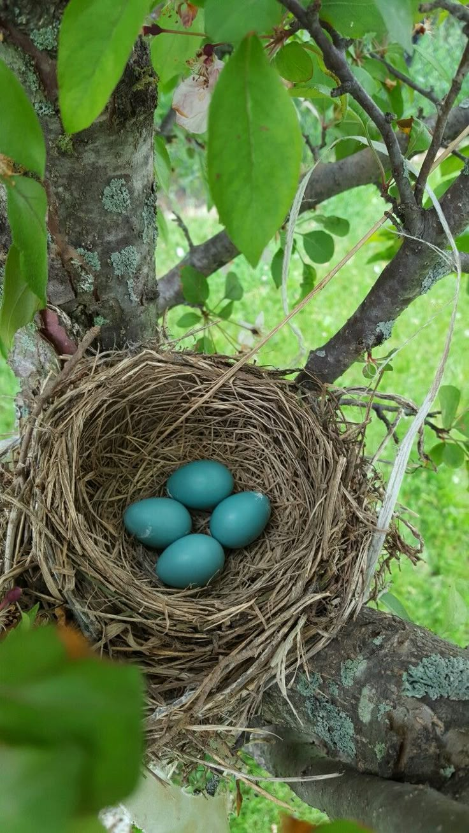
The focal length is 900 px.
The depth of the blue egg at (191, 562) is three hundred fifty-seven millimetres.
The Euclidean distance from the spot at pixel (191, 623) to the blue egg at (191, 562) measures forty-six millimetres.
From the lens, the spot at pixel (191, 623) is about three hundred thirteen millimetres away.
Looking through the camera, the spot at pixel (222, 100) is about one hundred sixty-seven millimetres away.
